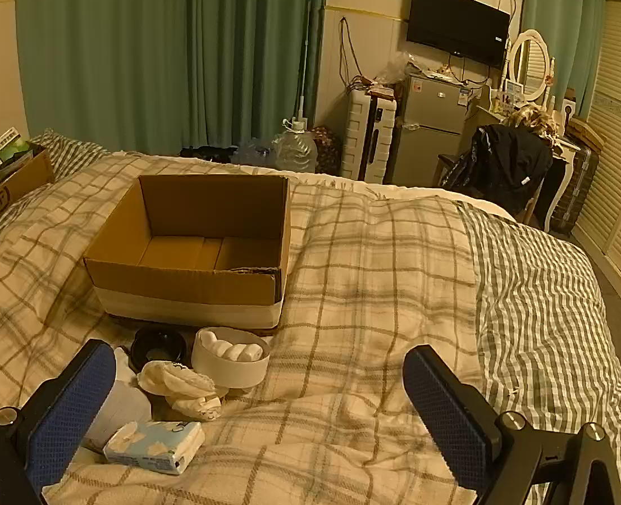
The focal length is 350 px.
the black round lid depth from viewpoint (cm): 34
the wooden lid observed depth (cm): Not in the image.
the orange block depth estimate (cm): Not in this picture.
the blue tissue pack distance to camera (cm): 21
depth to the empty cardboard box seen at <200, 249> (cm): 50
